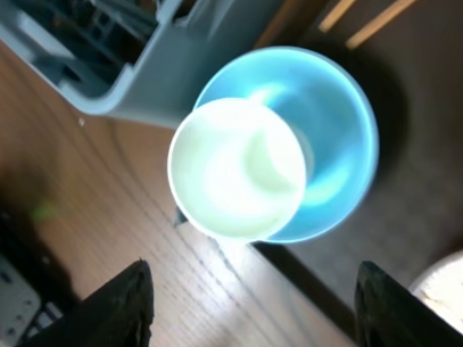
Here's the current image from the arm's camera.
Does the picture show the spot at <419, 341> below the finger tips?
yes
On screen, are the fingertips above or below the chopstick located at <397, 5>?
below
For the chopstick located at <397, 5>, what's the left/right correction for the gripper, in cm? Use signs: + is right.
+9.7
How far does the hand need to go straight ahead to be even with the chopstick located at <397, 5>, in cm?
19.2
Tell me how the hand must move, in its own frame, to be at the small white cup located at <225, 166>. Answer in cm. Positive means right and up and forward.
-1.4, -2.3, +12.2
